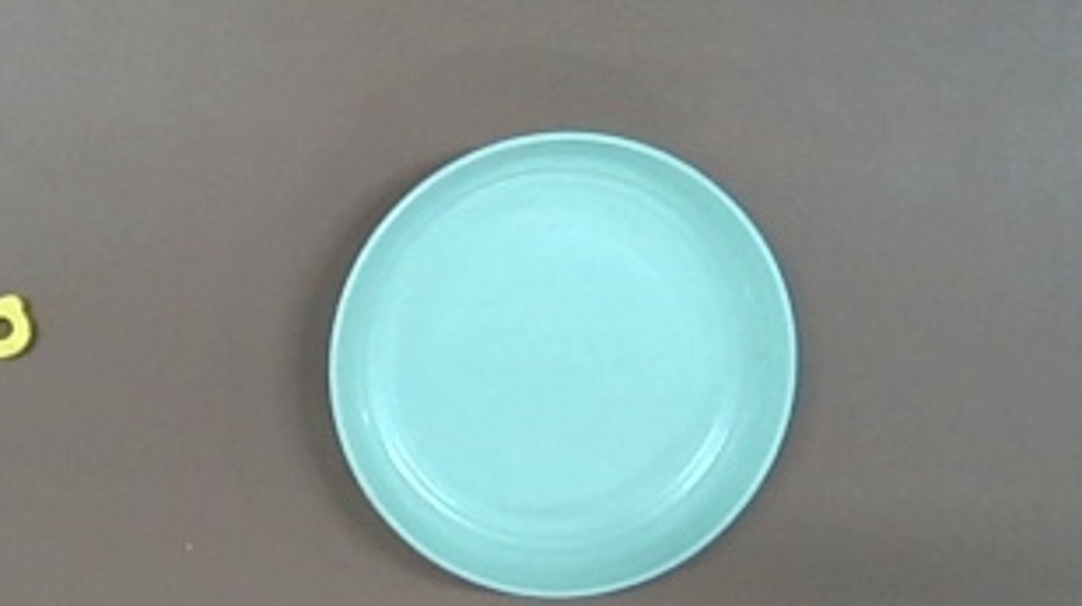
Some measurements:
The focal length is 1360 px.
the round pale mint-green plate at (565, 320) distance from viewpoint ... 0.59 m
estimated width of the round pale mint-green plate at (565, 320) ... 0.20 m
